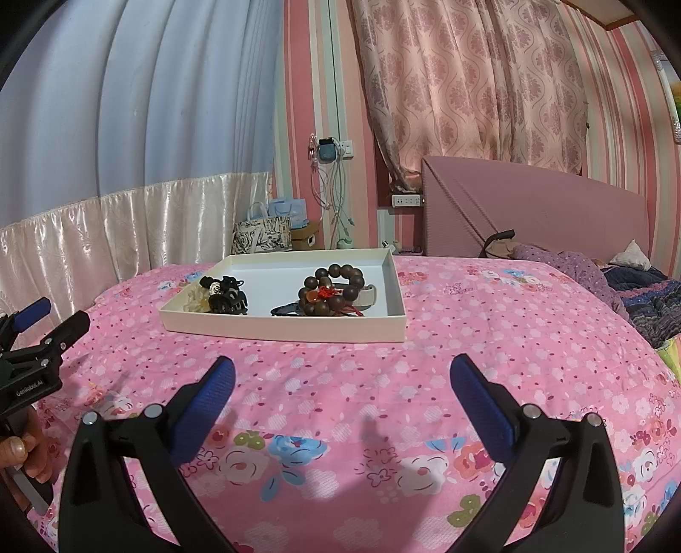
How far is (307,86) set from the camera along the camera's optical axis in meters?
1.110

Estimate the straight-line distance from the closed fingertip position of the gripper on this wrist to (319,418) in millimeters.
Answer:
97

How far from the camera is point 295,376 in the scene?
0.237m

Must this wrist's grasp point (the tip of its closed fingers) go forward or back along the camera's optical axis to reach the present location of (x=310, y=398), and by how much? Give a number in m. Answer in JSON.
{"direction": "forward", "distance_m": 0.081}

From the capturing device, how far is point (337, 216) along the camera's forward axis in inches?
53.52

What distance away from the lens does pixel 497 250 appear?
3.539 ft

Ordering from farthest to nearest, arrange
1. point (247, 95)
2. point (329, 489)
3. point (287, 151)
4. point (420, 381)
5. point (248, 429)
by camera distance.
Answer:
1. point (287, 151)
2. point (247, 95)
3. point (420, 381)
4. point (248, 429)
5. point (329, 489)

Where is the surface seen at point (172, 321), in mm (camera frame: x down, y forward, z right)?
(59, 306, -234)

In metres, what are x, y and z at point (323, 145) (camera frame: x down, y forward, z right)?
(-0.679, 1.212, -0.089)

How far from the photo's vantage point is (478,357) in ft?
0.762

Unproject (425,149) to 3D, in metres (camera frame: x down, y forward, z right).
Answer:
(-0.655, 1.158, 0.425)

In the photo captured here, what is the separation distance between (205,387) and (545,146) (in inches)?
68.19

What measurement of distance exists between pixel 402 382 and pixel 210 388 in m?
0.181

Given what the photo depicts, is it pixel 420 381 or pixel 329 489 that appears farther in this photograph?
pixel 420 381

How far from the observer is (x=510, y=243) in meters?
1.071

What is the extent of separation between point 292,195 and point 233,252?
1.734 feet

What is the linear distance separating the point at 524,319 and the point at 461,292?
10.8 centimetres

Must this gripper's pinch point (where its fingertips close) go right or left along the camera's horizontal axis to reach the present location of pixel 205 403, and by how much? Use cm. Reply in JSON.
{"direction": "left", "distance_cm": 5.0}

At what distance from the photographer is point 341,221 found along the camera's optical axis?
4.468 ft

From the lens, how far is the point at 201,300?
1.147 ft

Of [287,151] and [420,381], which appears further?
[287,151]

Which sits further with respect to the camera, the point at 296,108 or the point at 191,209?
the point at 296,108

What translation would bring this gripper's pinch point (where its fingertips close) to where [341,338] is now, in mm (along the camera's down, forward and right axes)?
(29, 153, 0)

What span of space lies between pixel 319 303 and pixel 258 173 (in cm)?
121.3

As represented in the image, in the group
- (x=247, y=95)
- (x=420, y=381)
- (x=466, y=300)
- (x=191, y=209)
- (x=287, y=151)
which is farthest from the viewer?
(x=287, y=151)

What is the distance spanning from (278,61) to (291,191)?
2.607 feet

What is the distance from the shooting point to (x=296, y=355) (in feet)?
0.878
